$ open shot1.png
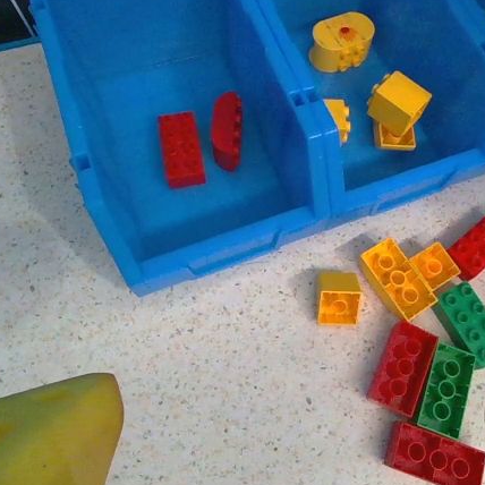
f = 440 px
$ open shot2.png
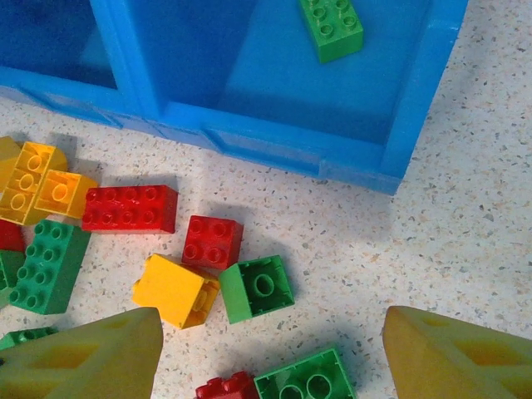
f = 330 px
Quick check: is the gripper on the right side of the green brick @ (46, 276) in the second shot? yes
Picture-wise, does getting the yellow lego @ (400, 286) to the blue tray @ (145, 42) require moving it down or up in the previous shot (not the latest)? up
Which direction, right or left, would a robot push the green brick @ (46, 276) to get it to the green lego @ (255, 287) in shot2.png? right
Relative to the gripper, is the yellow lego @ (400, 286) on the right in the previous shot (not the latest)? yes
